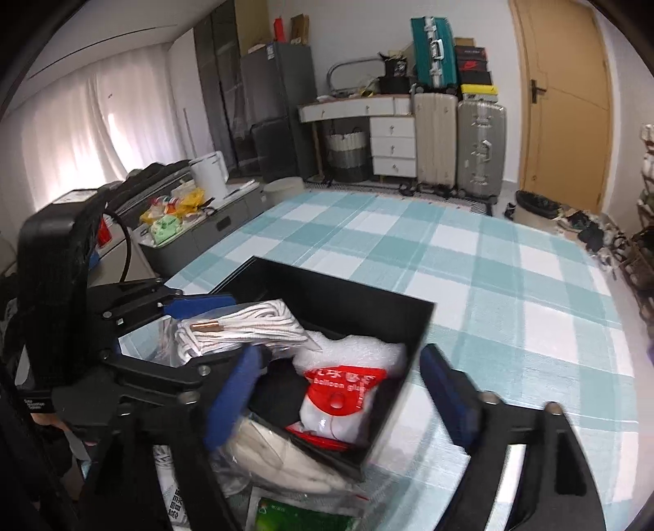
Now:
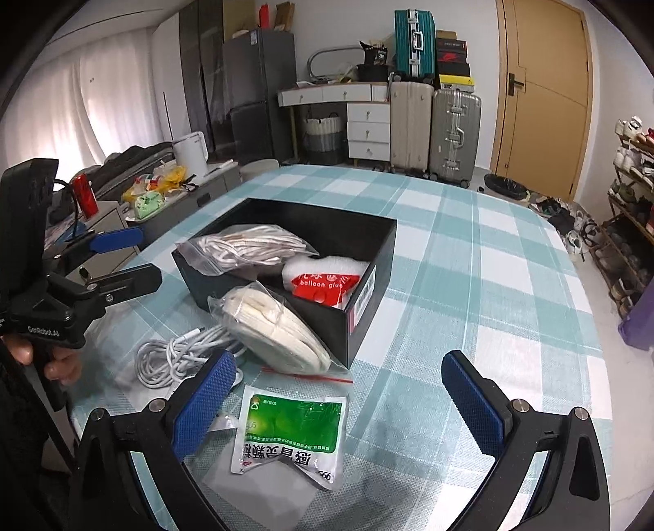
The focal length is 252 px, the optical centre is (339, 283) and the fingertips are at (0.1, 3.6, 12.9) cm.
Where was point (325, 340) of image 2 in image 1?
[338, 470]
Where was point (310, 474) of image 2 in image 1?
out of view
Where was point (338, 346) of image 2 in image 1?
[353, 475]
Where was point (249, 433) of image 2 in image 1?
out of view
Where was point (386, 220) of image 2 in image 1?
[421, 303]
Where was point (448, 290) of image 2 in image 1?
[489, 370]
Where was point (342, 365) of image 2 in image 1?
[358, 483]
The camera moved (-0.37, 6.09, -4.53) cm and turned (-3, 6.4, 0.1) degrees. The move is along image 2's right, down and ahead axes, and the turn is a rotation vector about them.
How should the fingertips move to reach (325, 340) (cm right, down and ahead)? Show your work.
Match in image 1: (338, 470)
Lens distortion: too large to triangulate
Depth ≈ 16.5 cm
Right of the camera ≈ -0.9 cm
Down from the camera ≈ 3.9 cm
Offset = (right, down, depth) - fingertips = (-0.9, 3.9, 16.5) - (0.1, 3.6, 12.9) = (-1.0, 0.3, 3.6) cm
Between the fingers? no
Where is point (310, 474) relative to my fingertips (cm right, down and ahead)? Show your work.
Match in image 1: out of view, so can't triangulate
Depth ≈ 12.1 cm
Right of the camera ≈ -1.8 cm
Down from the camera ≈ 11.8 cm
Offset = (right, down, depth) - fingertips = (-1.8, 11.8, 12.1) - (0.1, 3.6, 12.9) = (-1.9, 8.2, -0.8) cm
Between the fingers? no
